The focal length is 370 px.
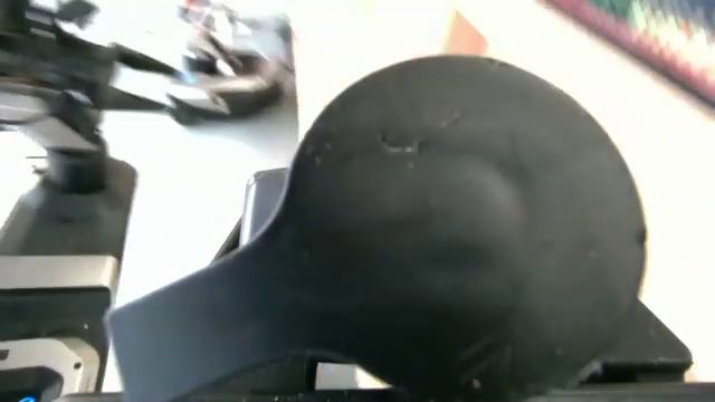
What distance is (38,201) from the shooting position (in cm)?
46.2
